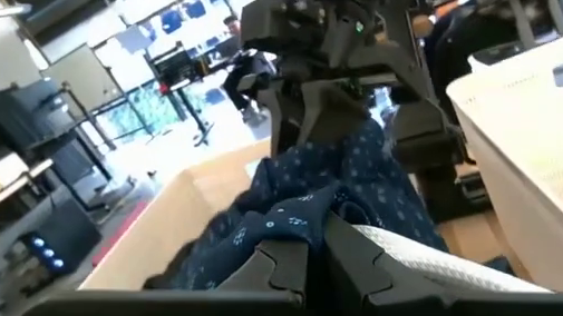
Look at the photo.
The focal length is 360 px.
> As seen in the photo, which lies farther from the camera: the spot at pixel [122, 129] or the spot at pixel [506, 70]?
the spot at pixel [122, 129]
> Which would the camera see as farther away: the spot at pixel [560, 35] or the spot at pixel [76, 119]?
the spot at pixel [76, 119]
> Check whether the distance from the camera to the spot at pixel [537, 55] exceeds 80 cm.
no
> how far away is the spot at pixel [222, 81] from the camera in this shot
398 cm
